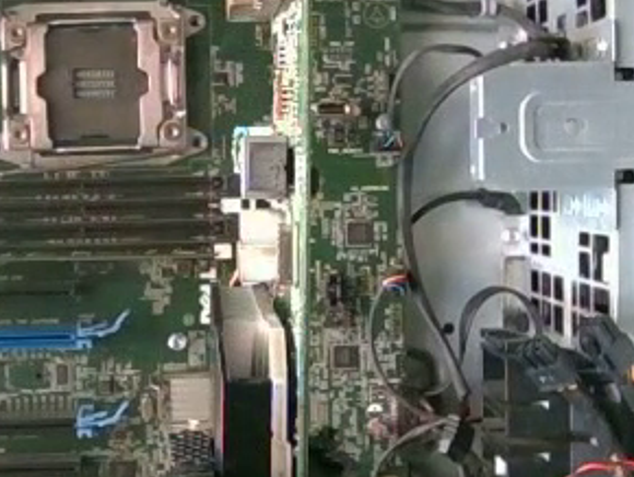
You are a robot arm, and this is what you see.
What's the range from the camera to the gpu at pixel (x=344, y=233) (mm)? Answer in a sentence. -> The distance between the lens and the gpu at pixel (x=344, y=233) is 410 mm.
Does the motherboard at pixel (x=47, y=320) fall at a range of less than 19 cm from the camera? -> no
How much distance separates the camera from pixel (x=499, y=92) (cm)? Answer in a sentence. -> Pixel (x=499, y=92) sits 33.4 cm from the camera.
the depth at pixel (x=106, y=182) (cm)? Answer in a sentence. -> In this image, the depth of pixel (x=106, y=182) is roughly 38.9 cm.
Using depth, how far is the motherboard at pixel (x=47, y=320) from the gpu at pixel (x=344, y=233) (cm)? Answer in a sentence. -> The motherboard at pixel (x=47, y=320) and the gpu at pixel (x=344, y=233) are 14.5 cm apart.
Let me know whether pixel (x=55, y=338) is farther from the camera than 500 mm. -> no
